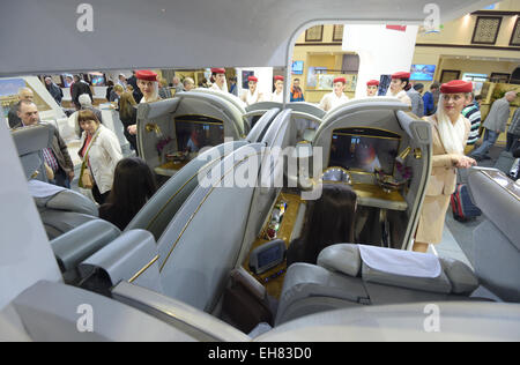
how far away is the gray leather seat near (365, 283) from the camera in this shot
The depth is 111 centimeters.
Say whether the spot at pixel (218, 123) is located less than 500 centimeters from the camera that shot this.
yep
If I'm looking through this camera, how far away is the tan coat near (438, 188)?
Its depth is about 235 centimeters.
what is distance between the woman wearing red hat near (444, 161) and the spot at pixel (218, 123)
Just about 193 centimeters.
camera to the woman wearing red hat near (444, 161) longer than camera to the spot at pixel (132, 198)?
yep
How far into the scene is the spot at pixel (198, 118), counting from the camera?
304 centimeters, roughly.
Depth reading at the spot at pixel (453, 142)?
Around 225 centimeters.
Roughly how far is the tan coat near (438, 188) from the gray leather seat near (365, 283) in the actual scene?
~160 centimeters
